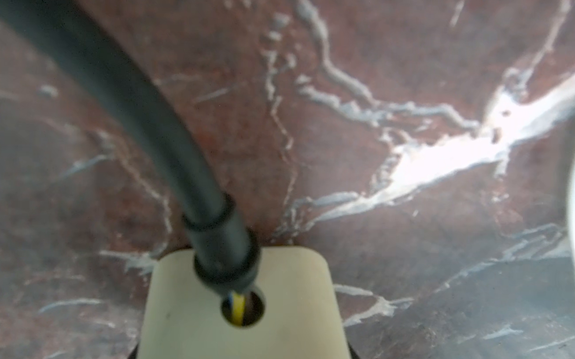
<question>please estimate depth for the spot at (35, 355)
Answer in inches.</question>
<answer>3.3 inches from the camera.</answer>
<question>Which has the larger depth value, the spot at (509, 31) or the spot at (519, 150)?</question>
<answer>The farther one is the spot at (519, 150).</answer>
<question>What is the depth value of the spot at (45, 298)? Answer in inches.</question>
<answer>Maybe 2.8 inches.</answer>
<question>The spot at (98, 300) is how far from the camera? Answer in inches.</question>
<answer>I'd say 3.0 inches.</answer>
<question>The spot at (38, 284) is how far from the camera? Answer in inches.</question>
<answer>2.6 inches, roughly.</answer>
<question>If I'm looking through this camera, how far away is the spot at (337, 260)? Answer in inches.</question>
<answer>3.8 inches, roughly.</answer>
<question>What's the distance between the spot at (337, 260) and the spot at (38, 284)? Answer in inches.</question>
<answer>Estimated: 3.3 inches.</answer>
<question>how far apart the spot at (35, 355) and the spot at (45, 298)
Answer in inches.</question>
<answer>It's about 1.2 inches.</answer>
